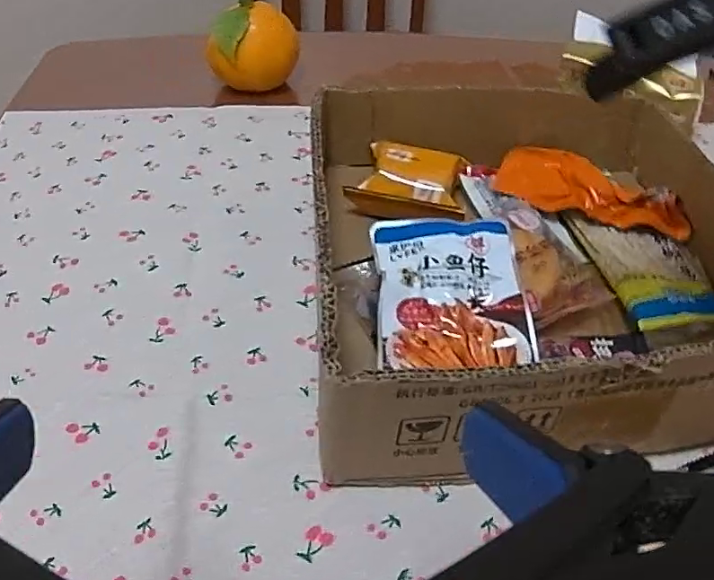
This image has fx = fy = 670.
The depth of the orange fruit at (252, 49) exceeds that of the yellow pack at (414, 180) by 12.7cm.
Between the blue-white fish snack pack at (450, 296) and the orange fruit at (252, 49), the distance is 30.8cm.
From where the picture was taken, the orange foil pack at (580, 184) is about 39.9cm away.
Seen from the camera, the cardboard box at (571, 399) lies at a depth of 25.8cm.
